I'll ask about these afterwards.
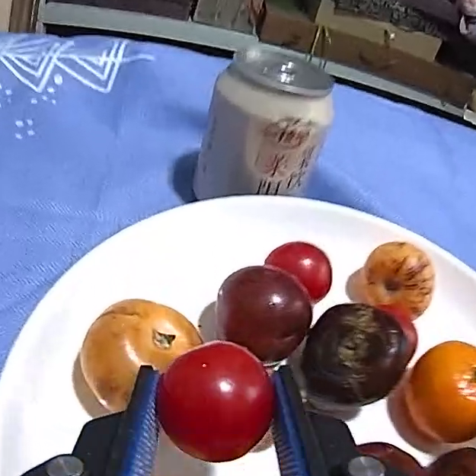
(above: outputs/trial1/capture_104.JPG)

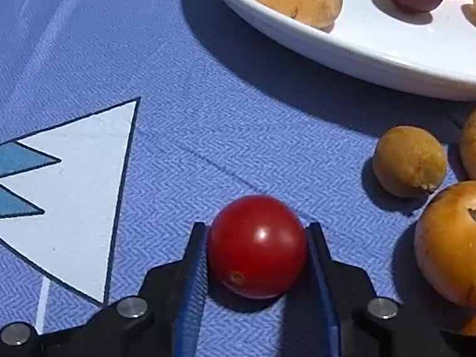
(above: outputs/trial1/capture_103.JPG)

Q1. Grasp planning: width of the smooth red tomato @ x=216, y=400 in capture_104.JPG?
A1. 30mm

